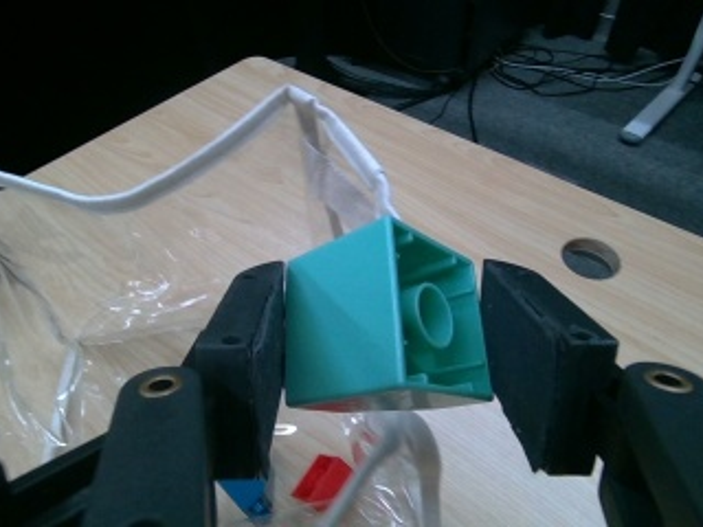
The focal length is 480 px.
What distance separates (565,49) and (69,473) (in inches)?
90.06

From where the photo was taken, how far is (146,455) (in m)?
0.05

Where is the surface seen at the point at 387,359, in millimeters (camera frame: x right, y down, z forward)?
(6, 16, 81)

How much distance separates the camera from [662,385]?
6.5cm

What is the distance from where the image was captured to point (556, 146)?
61.32 inches

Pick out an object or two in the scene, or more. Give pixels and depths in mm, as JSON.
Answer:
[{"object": "teal block", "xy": [383, 319], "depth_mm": 83}]

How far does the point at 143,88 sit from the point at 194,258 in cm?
101.2

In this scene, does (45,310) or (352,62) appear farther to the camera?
(352,62)

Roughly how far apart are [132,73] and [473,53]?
1.12 metres

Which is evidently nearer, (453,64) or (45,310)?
(45,310)

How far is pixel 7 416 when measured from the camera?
0.35m

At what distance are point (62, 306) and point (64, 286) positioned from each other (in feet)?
0.08

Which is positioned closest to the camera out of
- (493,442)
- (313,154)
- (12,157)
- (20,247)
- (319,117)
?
(319,117)

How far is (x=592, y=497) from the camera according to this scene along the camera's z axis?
0.30 metres

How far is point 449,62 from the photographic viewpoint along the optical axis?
1679 millimetres

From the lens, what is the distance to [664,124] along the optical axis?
5.285 feet

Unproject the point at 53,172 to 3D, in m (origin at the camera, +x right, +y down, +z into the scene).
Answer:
(-0.345, -0.106, 0.542)

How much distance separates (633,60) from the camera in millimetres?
1862
